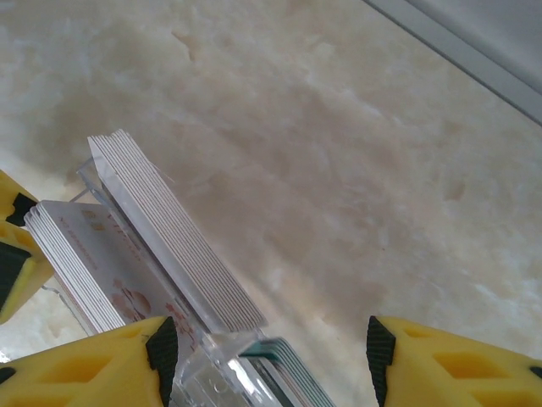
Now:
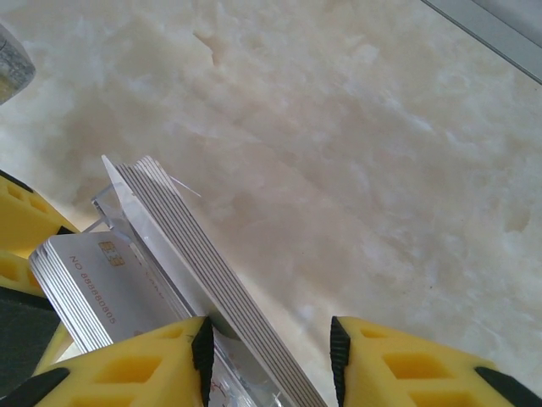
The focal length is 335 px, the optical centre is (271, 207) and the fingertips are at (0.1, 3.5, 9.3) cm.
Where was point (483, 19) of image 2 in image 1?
[422, 21]
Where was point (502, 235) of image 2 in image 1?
[442, 203]
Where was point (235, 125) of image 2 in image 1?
[211, 113]
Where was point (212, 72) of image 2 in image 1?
[189, 67]
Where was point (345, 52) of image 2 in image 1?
[306, 49]
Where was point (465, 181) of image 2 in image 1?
[410, 158]
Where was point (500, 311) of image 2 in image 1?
[442, 268]
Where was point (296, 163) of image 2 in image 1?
[265, 145]
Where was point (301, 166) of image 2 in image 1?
[270, 148]
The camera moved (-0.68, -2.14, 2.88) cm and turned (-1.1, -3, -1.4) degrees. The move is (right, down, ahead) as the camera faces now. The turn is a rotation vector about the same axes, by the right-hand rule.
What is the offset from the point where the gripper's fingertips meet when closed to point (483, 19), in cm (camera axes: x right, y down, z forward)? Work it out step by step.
Same point in image 1: (422, 21)
Lens distortion: small
With the camera's turn undone = (422, 21) rotated by (1.1, 3, 1.4) degrees = (450, 12)
Parallax in x = 450 − 483 = -33 px
Pixels from centre = 450 − 271 = 179 px
Depth = (focal length × move right − pixels from centre × move ahead) ÷ parallax = (335 × (-0.68) − 179 × 2.88) ÷ (-33) = (-227.8 − 515.52) ÷ (-33) = -743.32 ÷ (-33) = 22.5 cm
Right of the camera ≈ 14.5 cm
Down from the camera ≈ -12.8 cm
Offset = (right, down, depth) − fingertips = (14.5, -12.8, 22.5) − (0.1, 3.5, 9.3) = (14.4, -16.3, 13.2) cm
Between the fingers? no
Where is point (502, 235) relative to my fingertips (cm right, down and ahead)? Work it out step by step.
Same point in image 1: (442, 203)
Lens distortion: small
With the camera's turn undone = (442, 203) rotated by (1.1, 3, 1.4) degrees = (465, 201)
Parallax in x = 465 − 502 = -37 px
Pixels from centre = 465 − 271 = 194 px
Depth = (focal length × move right − pixels from centre × move ahead) ÷ parallax = (335 × (-0.68) − 194 × 2.88) ÷ (-37) = (-227.8 − 558.72) ÷ (-37) = -786.52 ÷ (-37) = 21.3 cm
Right of the camera ≈ 15.0 cm
Down from the camera ≈ 1.8 cm
Offset = (right, down, depth) − fingertips = (15.0, 1.8, 21.3) − (0.1, 3.5, 9.3) = (14.9, -1.7, 12.0) cm
Between the fingers? no
